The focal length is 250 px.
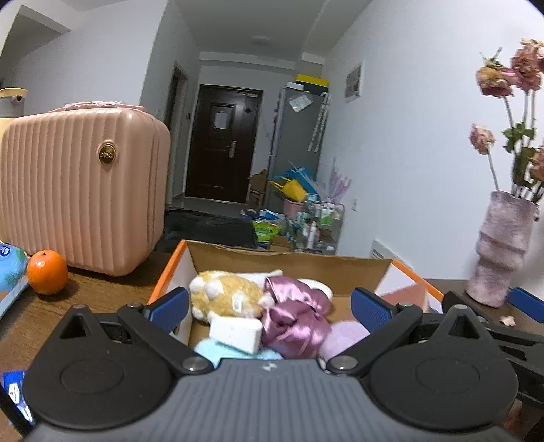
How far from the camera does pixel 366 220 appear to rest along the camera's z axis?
1.55 meters

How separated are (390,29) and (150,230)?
1901 millimetres

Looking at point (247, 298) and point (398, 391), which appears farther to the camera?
point (247, 298)

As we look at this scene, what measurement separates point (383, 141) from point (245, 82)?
138.91 inches

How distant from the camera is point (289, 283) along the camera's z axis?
0.26 m

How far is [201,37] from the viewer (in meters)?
2.97

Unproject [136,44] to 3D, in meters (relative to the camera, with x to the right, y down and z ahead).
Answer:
(-1.396, -1.905, 1.851)

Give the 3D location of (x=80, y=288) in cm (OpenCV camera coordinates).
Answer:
(-26.2, 8.4, 27.0)

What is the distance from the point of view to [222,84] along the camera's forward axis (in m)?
4.00

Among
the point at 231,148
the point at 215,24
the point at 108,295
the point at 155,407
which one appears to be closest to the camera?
the point at 155,407

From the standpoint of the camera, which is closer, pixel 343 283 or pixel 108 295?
pixel 108 295

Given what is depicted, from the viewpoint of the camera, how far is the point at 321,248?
6.647 feet

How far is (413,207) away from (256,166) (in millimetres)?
3743

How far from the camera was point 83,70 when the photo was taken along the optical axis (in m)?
1.83

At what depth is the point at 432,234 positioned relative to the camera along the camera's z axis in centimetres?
91.9

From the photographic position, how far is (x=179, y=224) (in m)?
1.13

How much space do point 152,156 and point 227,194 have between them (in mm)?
4431

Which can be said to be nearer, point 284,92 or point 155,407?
point 155,407

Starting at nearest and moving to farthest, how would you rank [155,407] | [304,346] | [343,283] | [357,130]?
[155,407], [304,346], [343,283], [357,130]

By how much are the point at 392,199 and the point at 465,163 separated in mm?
556

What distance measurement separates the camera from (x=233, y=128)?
430.7 centimetres

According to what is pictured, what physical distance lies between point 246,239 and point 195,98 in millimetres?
3984

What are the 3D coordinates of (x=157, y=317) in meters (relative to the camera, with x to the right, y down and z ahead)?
(-0.050, 0.040, 0.100)
